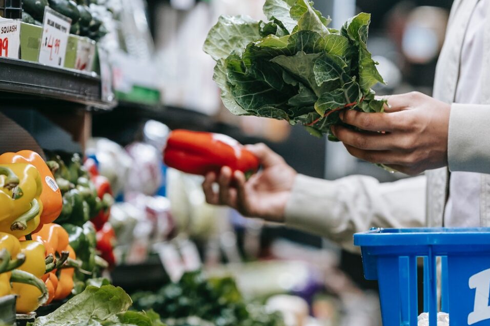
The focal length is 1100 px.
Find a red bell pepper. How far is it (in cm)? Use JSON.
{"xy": [206, 153], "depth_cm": 181.0}
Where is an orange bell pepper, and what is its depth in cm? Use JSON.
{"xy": [52, 248], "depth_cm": 133.5}
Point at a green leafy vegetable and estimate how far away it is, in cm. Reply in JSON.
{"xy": [292, 59], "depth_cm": 130.4}
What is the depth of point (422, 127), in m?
1.358
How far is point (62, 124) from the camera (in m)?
1.539
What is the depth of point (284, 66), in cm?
131.8
